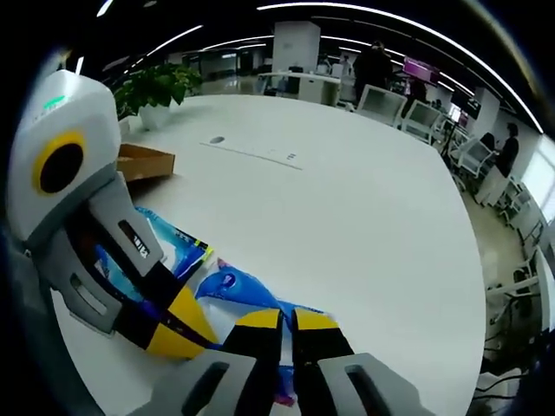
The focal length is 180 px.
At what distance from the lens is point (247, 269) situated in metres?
0.208

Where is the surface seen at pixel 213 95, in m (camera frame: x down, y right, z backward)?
(-0.851, -0.483, -0.942)

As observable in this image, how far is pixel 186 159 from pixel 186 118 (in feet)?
1.392

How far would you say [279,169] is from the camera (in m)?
0.343

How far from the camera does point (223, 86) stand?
13.553 feet

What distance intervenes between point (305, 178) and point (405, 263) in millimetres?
222

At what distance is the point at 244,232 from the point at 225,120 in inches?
19.88

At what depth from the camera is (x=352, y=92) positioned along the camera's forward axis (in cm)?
209.3

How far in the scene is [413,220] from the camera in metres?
0.276

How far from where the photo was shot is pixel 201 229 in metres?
0.242

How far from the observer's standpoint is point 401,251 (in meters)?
0.233

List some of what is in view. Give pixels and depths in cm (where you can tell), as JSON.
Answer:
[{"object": "potted plant", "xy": [160, 85]}, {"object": "brown cardboard shoe box", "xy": [143, 160], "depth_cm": 22.9}, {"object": "table", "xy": [364, 208], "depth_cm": 28.6}, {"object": "cable port strip", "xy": [251, 152]}]

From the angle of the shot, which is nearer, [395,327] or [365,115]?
[395,327]

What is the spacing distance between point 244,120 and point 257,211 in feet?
1.431

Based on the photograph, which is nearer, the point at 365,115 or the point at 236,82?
the point at 365,115

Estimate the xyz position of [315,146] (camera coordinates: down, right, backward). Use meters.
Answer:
(-0.185, 0.071, -0.418)

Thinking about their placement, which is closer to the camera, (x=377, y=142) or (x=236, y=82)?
(x=377, y=142)

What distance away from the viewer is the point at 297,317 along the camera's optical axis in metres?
0.089
